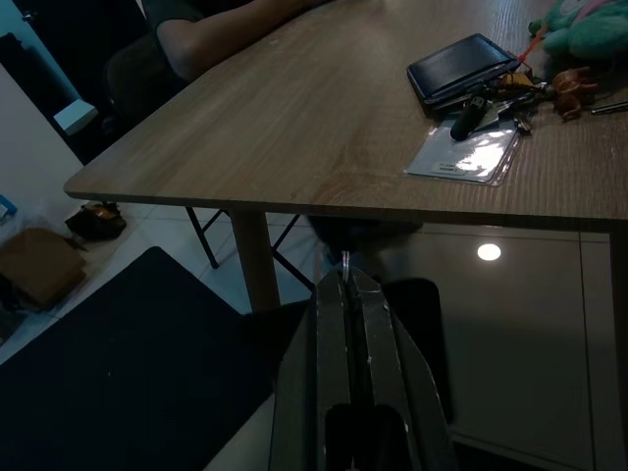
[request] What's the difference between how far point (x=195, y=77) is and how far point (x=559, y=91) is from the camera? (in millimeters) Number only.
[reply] 351
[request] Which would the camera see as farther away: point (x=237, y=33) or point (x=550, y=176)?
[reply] point (x=237, y=33)
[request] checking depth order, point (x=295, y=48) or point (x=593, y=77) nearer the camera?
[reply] point (x=593, y=77)
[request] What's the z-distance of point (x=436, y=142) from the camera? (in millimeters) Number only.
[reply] 272
